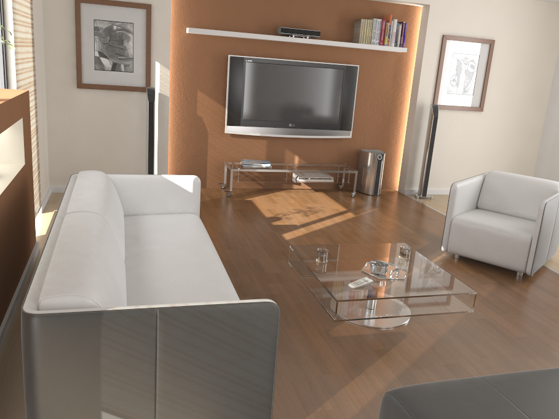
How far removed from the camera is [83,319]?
1.88 meters

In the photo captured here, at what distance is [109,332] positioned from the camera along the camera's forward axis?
6.30ft

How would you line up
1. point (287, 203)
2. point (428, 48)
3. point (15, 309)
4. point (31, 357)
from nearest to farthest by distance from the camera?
point (31, 357) → point (15, 309) → point (287, 203) → point (428, 48)

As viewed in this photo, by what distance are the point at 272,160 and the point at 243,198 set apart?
0.77 m

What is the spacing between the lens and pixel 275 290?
12.4ft

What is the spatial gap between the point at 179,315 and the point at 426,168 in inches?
210

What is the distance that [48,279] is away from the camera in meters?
2.02

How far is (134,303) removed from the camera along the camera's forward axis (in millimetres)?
2615

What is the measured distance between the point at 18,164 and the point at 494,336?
3.28 m

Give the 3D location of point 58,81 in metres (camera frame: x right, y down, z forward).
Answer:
(-2.24, -1.30, 5.57)

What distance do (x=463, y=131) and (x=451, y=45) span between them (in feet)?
3.60

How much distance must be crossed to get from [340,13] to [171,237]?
4050 millimetres

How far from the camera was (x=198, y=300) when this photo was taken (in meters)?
2.67

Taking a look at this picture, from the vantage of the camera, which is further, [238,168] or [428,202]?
[428,202]

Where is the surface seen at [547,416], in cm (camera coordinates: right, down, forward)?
(99, 77, 200)

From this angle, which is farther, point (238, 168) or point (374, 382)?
point (238, 168)

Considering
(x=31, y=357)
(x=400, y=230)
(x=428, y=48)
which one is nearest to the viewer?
(x=31, y=357)

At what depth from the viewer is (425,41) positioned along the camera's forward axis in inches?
257

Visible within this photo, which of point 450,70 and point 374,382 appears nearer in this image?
point 374,382

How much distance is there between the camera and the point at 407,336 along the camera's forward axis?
327 cm

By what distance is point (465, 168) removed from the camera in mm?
7177

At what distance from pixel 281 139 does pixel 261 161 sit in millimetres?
461

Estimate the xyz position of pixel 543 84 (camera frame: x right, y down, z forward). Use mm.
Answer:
(3495, -1654, 7155)
